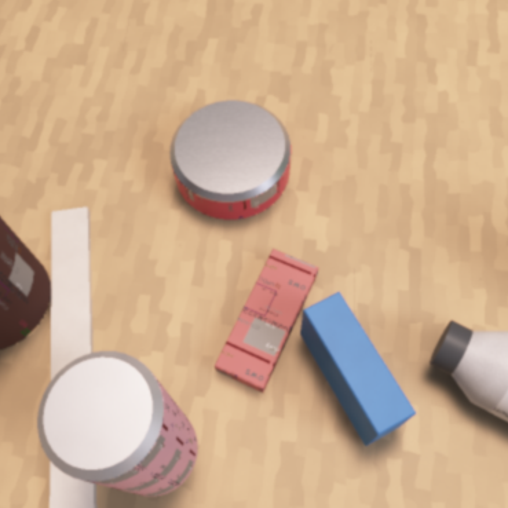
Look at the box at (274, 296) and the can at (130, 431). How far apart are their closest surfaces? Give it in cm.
3.3 cm

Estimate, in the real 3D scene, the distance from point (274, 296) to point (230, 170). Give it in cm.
9.1 cm

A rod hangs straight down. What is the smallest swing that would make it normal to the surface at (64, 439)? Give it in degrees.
0 deg

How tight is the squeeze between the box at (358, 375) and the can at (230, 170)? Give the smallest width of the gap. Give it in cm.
9.0 cm

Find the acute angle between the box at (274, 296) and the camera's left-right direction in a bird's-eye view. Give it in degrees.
65 deg

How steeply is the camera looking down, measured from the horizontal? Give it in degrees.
66 deg

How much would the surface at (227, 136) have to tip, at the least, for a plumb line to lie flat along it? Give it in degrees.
90 deg

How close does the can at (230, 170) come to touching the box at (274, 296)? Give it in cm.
3.3 cm

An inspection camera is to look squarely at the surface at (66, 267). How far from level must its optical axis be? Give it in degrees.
90 deg

